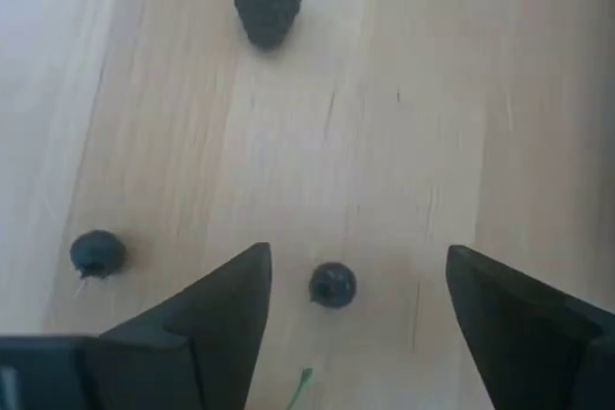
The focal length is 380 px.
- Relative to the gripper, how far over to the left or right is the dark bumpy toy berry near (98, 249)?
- About 8.1 cm left.
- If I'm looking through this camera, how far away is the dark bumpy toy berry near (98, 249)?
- Looks like 11.7 cm.
